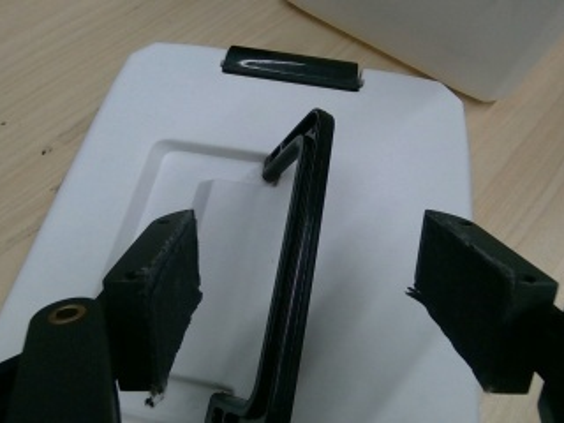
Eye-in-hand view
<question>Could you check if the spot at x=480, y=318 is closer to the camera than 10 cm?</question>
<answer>Yes.</answer>
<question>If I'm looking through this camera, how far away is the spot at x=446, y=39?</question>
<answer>19.5 cm.</answer>
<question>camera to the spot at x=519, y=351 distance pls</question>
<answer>7.1 cm.</answer>
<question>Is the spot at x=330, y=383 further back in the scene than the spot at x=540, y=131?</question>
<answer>No.</answer>
